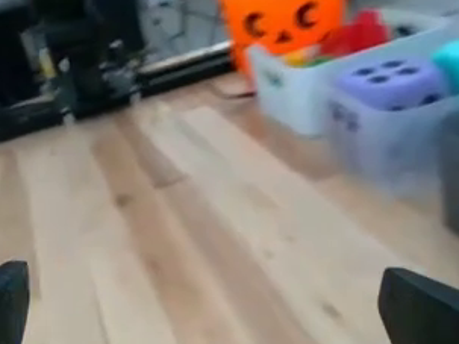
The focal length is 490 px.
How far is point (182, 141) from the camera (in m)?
0.61
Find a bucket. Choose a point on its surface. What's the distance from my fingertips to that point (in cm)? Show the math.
Where the fingertips would meet: at (209, 284), depth ≈ 10.9 cm
Bucket: at (284, 2), depth ≈ 62.0 cm
Forward = object depth - fingertip depth = 62.0 - 10.9 = 51.1 cm
Right of the fingertips ≈ 14.4 cm
Down from the fingertips ≈ -26.9 cm
Straight-line distance = √(forward² + right² + down²) = √(51.1² + 14.4² + (-26.9)²) = 59.5 cm
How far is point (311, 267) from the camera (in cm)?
36.7
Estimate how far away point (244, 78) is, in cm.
74.9
